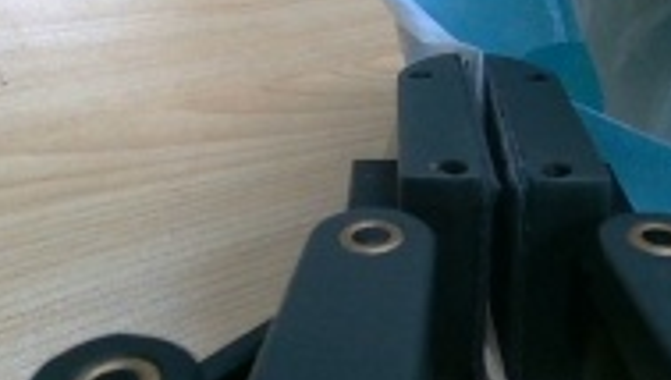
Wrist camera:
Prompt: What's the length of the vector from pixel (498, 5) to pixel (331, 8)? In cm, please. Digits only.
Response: 15.6

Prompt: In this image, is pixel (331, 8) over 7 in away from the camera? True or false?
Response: True.

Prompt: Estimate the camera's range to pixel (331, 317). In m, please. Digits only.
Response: 0.066

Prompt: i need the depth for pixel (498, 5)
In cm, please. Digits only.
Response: 16.1

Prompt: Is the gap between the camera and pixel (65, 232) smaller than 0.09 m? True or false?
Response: False.

